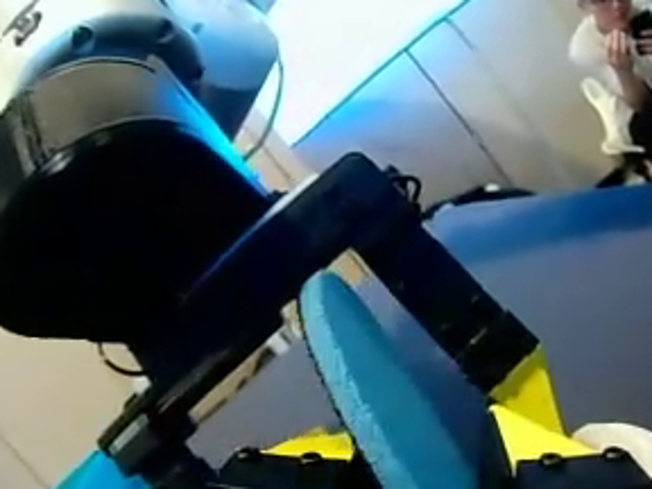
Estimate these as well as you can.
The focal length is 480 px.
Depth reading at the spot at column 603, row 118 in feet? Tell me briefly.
Maybe 5.5 ft.
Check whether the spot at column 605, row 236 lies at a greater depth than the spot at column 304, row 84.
no
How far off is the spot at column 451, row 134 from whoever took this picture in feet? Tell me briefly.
Somewhere near 6.5 ft.
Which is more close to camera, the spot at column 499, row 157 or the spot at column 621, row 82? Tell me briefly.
It's the spot at column 621, row 82.
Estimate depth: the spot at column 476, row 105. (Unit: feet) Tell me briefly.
About 6.3 ft from the camera.
